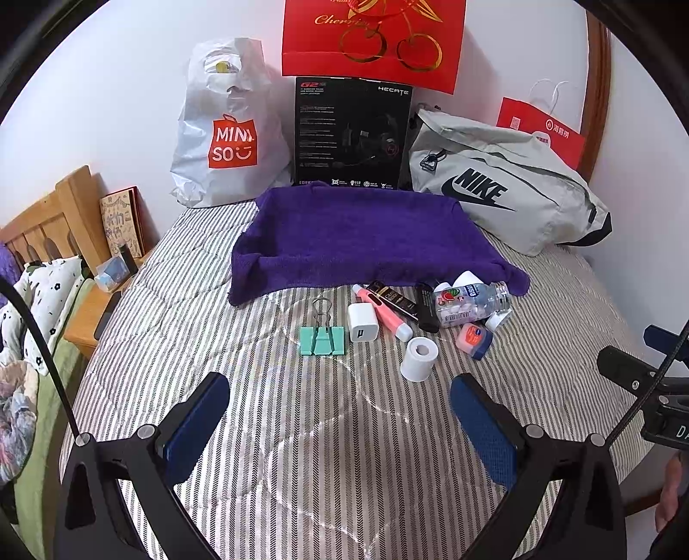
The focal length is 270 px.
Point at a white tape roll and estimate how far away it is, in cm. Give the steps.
Location: (422, 350)
Endpoints: (412, 381), (426, 337)
Apparent size = √((426 - 412)² + (381 - 337)²) = 46 px
Real size ≈ 4.1 cm
Depth = focal length × real size / apparent size = 270 × 4.1 / 46 = 24.1 cm
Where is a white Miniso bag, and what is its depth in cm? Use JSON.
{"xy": [233, 152], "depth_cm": 35.9}
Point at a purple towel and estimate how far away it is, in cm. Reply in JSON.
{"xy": [317, 234], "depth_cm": 38.0}
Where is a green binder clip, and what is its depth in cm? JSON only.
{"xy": [317, 341], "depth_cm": 24.5}
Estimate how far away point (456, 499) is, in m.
0.150
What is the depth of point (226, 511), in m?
0.138
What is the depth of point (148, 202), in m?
0.576
